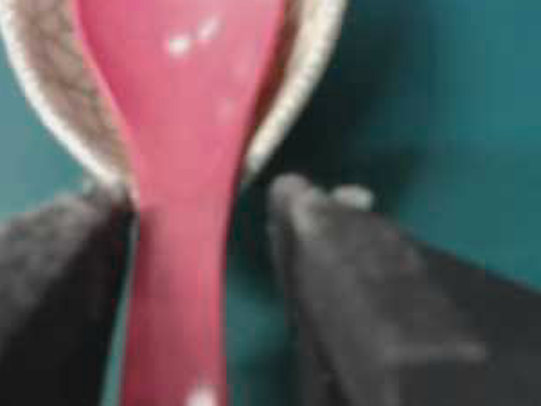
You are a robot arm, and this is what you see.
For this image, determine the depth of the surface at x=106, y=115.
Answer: approximately 19.4 cm
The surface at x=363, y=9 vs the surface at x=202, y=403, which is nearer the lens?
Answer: the surface at x=202, y=403
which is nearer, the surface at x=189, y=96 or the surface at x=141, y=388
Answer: the surface at x=141, y=388
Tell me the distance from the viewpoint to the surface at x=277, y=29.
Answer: approximately 19.5 cm
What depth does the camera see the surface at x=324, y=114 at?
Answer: approximately 21.4 cm
